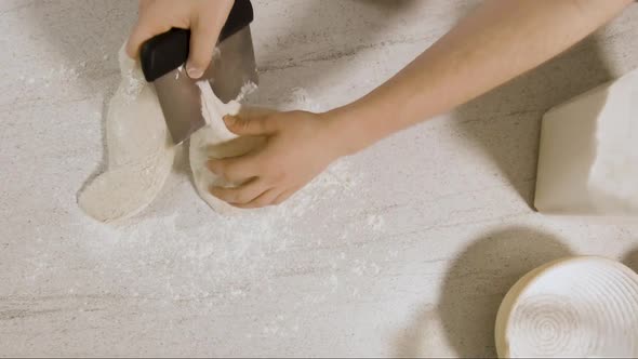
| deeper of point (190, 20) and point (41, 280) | Point (41, 280). |
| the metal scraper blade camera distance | 112.7 cm. |
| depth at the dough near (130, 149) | 120.0 cm. |
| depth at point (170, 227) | 125.2 cm. |
